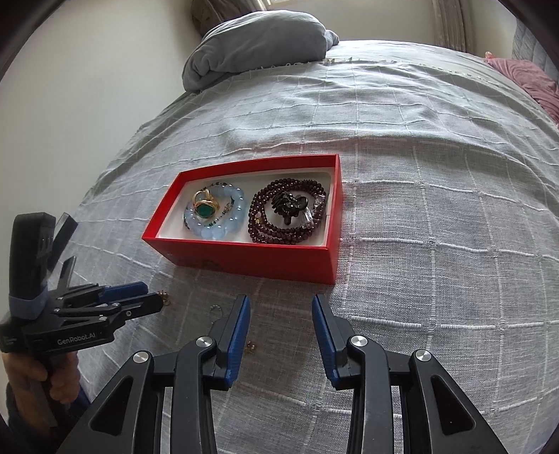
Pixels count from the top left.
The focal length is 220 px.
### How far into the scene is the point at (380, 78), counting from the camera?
392 millimeters

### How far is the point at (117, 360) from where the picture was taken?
176 millimeters

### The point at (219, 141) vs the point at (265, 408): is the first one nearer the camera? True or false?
false

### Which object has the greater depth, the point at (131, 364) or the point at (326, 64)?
the point at (326, 64)

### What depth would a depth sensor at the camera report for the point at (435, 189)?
181 millimeters

